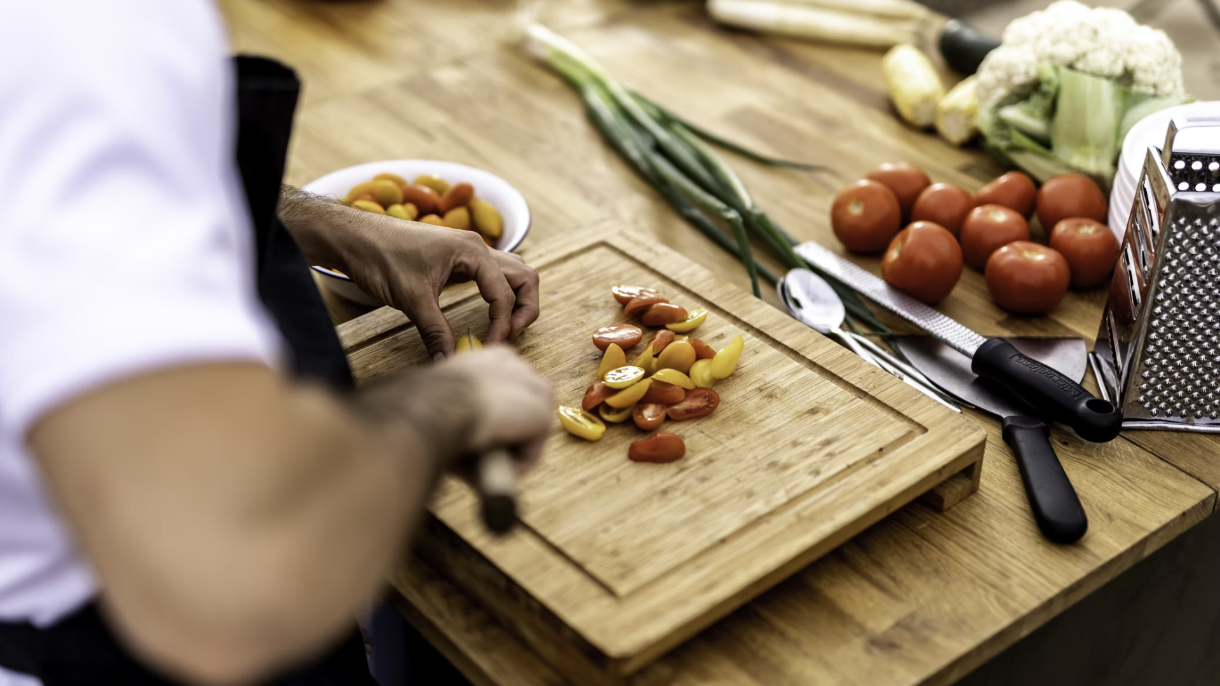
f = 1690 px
real length of the white ceramic bowl at x=413, y=170 (m) = 0.19
object width the wooden cutting board at x=692, y=509 (m) = 0.37
width of the red tomato at x=1027, y=277 in scene (m) = 0.07
the vegetable on table at x=913, y=84 width estimate (m) = 0.05
depth of the white ceramic bowl at x=413, y=170 (m) = 1.51
which nearer the red tomato at x=1027, y=277 or the vegetable on table at x=913, y=84 = red tomato
